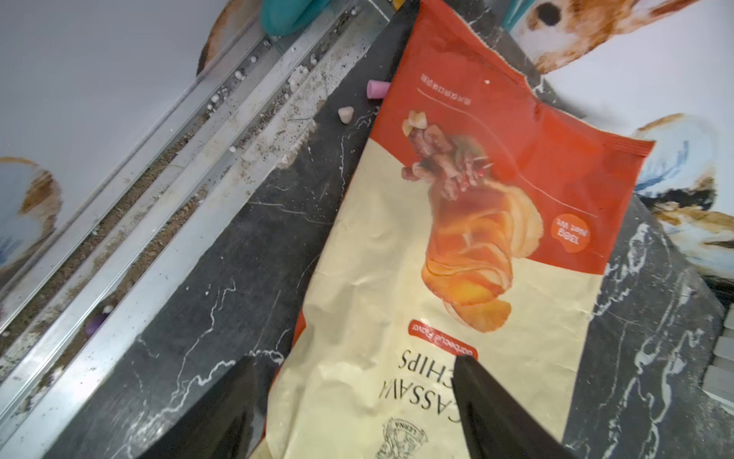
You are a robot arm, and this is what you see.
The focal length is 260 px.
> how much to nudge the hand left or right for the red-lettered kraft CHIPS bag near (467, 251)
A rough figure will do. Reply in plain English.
The side offset from the fingertips to the red-lettered kraft CHIPS bag near (467, 251) works out to 7 centimetres to the right.
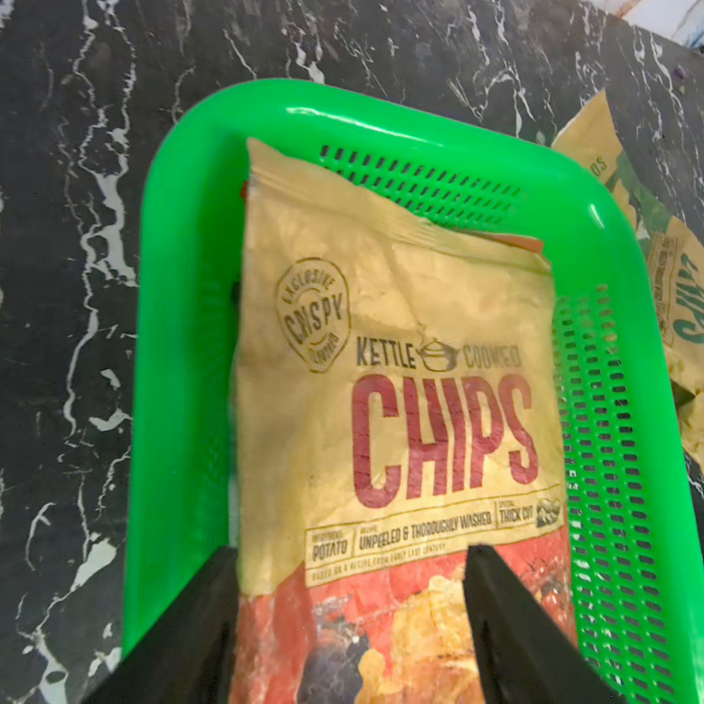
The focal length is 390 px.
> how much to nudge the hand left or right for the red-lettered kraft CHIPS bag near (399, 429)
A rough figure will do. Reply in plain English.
The side offset from the fingertips to the red-lettered kraft CHIPS bag near (399, 429) works out to 2 centimetres to the right.
